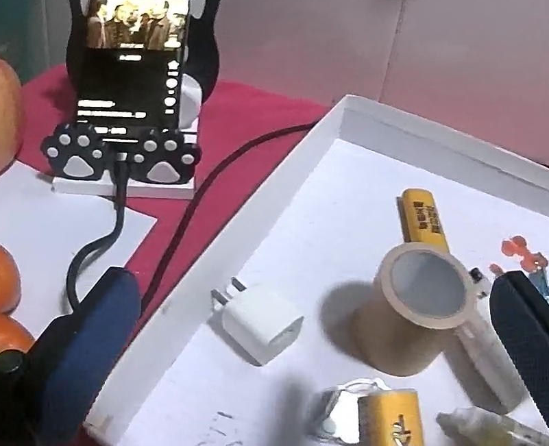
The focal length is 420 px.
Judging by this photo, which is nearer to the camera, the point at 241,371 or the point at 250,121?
the point at 241,371

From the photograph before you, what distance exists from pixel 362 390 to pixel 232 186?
0.169 metres

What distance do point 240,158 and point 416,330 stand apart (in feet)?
0.638

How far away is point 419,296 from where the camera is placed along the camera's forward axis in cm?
18.0

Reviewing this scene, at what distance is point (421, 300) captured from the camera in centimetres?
17.9

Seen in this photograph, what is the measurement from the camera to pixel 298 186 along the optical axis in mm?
293

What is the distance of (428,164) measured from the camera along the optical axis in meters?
0.328

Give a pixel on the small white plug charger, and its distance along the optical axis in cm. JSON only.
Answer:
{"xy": [262, 322], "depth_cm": 18.6}

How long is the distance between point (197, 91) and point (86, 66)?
89 mm

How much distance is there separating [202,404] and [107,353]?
99mm

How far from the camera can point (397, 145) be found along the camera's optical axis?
33.2 centimetres

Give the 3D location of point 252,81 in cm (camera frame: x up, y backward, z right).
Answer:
(13.5, -39.2, -2.3)

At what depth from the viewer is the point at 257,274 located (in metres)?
0.239

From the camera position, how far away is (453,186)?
0.320 meters

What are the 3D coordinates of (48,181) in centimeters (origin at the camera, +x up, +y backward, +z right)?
(2.3, -26.7, -16.0)

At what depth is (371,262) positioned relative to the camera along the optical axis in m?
0.254

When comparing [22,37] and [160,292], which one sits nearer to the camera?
[160,292]

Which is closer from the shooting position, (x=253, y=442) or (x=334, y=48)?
(x=253, y=442)
